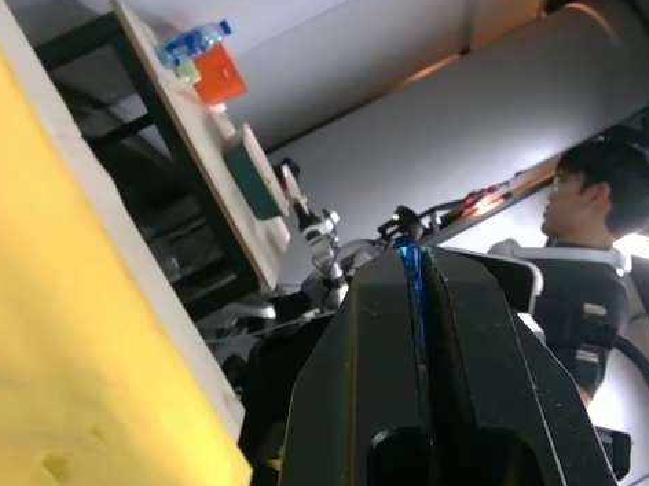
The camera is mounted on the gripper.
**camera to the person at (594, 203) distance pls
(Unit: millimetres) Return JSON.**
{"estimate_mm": 956}

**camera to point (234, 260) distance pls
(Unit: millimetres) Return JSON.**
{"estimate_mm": 1185}

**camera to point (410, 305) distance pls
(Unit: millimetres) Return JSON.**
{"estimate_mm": 75}

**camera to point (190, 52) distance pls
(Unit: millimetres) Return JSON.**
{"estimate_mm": 1255}

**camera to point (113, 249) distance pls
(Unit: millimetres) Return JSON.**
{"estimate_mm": 509}

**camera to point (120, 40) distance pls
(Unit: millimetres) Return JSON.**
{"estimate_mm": 1119}

